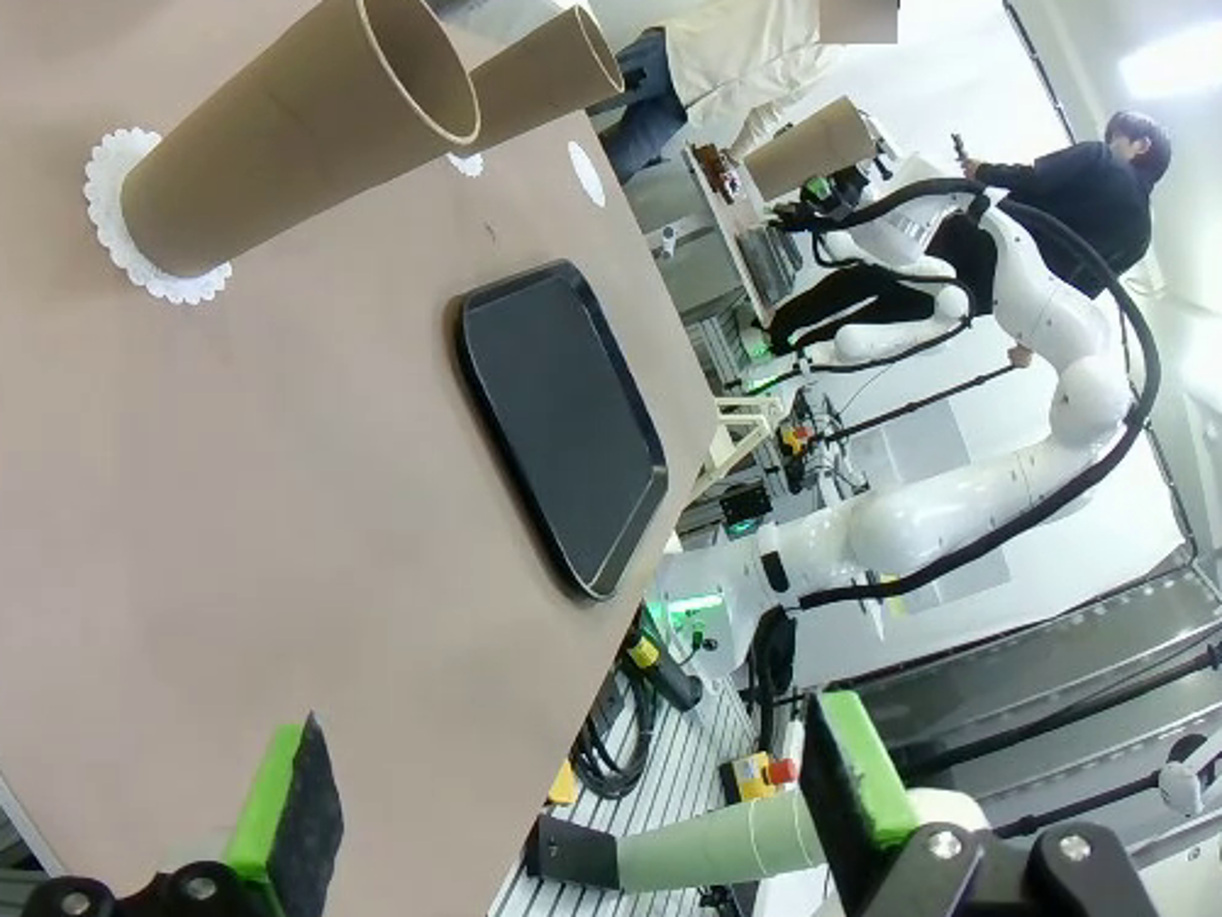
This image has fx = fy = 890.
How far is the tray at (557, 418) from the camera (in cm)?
76.8
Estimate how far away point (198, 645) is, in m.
0.334
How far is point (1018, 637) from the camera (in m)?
4.187
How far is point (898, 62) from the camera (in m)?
3.081
